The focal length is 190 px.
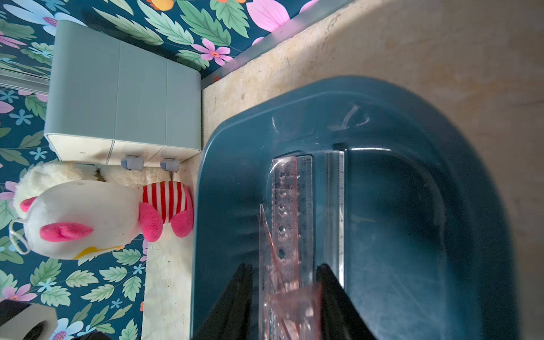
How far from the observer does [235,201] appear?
17.0cm

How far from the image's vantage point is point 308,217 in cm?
15.3

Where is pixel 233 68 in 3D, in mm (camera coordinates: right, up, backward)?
(-70, 137, -287)

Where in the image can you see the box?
[411,100]

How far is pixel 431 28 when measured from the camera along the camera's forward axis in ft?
0.351

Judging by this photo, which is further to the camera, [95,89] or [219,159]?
[95,89]

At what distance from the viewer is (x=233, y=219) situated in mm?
169

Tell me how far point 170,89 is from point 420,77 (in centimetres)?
32.1

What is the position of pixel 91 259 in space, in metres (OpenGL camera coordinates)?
(-0.591, -0.274, -0.595)

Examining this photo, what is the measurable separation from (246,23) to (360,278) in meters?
0.270

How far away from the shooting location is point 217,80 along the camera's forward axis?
32.2 centimetres

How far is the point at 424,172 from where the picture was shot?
102 mm

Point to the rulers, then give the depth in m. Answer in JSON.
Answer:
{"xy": [291, 206], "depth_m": 0.164}

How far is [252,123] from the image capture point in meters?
0.111

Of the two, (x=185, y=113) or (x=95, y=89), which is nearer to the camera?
(x=95, y=89)

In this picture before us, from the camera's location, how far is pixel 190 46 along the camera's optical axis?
287 millimetres

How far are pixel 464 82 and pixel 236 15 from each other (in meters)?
0.226

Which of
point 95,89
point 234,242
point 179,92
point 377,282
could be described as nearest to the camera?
point 377,282

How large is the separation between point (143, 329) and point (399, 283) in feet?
2.547
